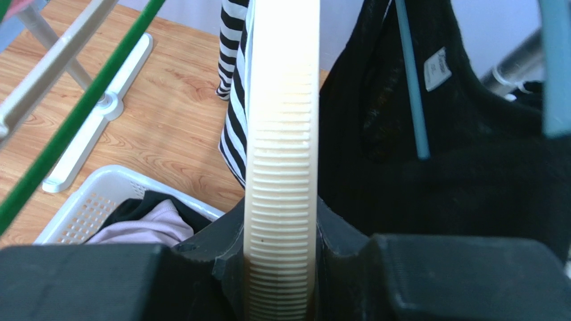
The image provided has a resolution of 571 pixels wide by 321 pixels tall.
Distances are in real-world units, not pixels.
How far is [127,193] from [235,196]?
0.587 feet

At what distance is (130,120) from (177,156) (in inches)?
5.10

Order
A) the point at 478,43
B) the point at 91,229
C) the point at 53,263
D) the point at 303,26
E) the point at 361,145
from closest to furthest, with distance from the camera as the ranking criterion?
the point at 53,263 < the point at 303,26 < the point at 361,145 < the point at 91,229 < the point at 478,43

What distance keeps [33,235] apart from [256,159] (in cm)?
59.4

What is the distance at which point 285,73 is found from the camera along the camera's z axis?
7.7cm

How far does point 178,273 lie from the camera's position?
0.142 ft

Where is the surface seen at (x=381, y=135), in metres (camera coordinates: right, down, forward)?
(0.098, -0.023, 0.282)

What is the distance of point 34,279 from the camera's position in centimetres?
3.2

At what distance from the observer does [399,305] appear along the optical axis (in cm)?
3.2

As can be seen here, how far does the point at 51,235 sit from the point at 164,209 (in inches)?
5.97

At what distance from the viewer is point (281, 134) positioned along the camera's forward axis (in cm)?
7.7

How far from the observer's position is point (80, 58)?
0.621m

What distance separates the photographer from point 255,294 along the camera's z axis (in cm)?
7.7

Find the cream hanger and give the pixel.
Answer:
[281,134]

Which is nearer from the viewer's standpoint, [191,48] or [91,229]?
[91,229]

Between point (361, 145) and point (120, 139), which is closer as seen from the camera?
point (361, 145)

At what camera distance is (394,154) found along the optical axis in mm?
268

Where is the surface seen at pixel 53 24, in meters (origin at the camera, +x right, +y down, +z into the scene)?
(-0.522, -0.309, 0.649)
